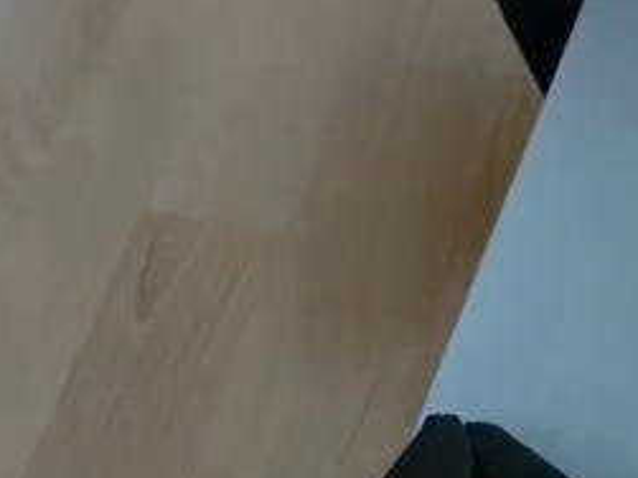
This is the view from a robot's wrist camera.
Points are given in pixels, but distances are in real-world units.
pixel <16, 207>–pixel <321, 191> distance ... 9.3 centimeters
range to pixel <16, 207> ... 24.8 centimeters
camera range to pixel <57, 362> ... 22.3 centimeters
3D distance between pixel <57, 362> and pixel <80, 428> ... 2.1 centimeters
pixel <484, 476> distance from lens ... 8.6 centimeters
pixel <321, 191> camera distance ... 21.7 centimeters
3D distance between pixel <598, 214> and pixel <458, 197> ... 8.4 centimeters
